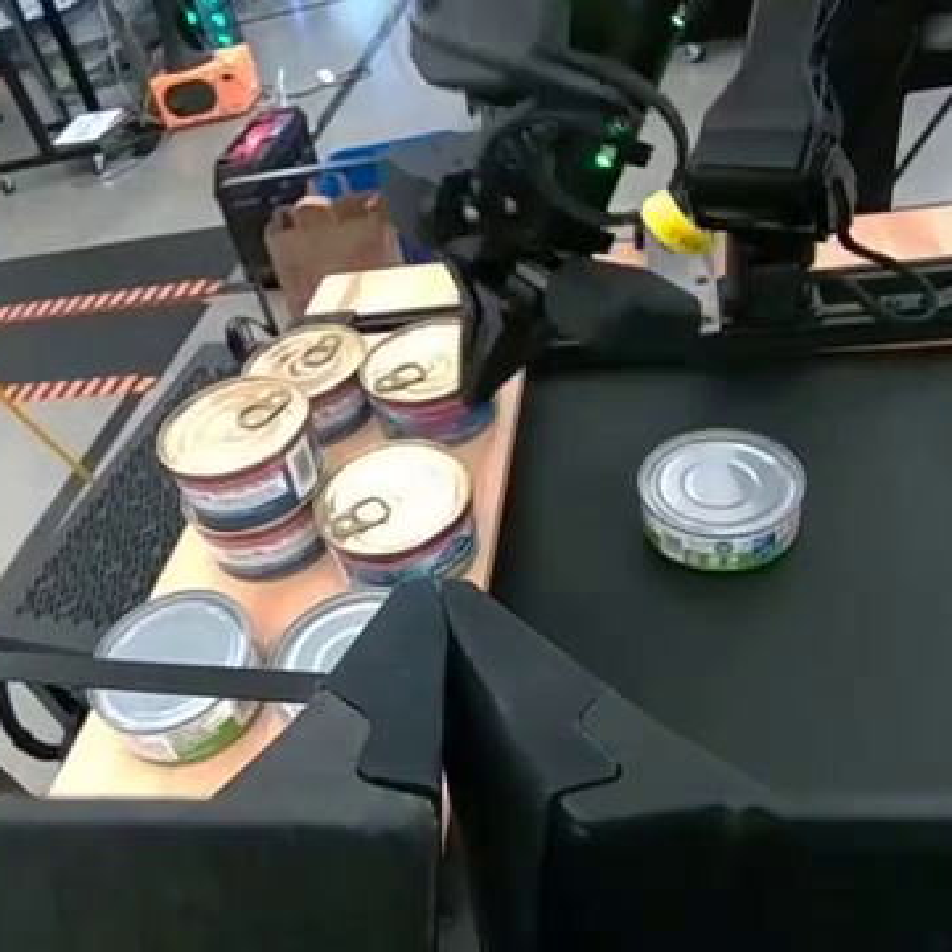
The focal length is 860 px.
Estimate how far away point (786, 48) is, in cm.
50.0
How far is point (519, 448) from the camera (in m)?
0.586
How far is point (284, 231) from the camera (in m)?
2.136
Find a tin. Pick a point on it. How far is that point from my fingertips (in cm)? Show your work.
Where the fingertips would meet: at (432, 634), depth: about 11.0 cm
Tin: at (720, 479), depth: about 47.2 cm
Ahead = object depth - fingertip depth = 47.2 - 11.0 = 36.2 cm
Right of the fingertips: about 19.3 cm
Down from the fingertips: about -2.1 cm
Straight-line distance = sqrt(ahead^2 + right^2 + down^2) = sqrt(36.2^2 + 19.3^2 + (-2.1)^2) = 41.1 cm
